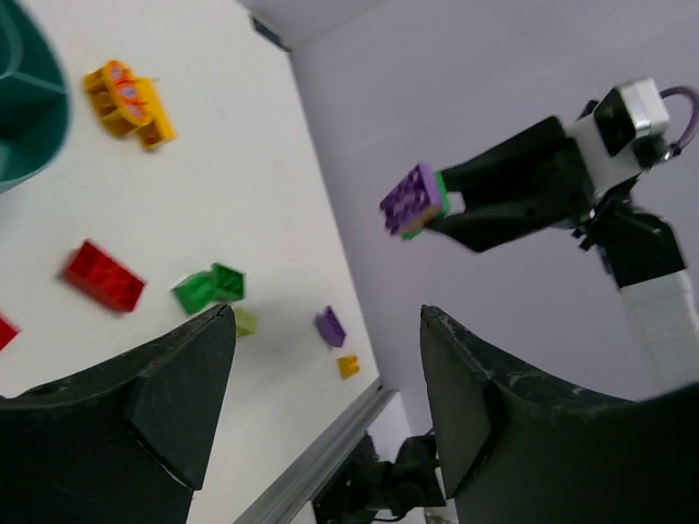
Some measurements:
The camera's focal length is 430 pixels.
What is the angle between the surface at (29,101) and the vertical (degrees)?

3

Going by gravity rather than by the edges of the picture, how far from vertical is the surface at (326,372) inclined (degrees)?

90

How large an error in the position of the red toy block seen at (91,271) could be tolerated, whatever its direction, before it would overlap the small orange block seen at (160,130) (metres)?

0.142

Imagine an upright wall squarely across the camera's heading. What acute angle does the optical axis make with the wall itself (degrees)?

67

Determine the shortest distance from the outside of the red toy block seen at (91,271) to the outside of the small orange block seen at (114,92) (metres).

0.128

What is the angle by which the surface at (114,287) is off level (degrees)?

8

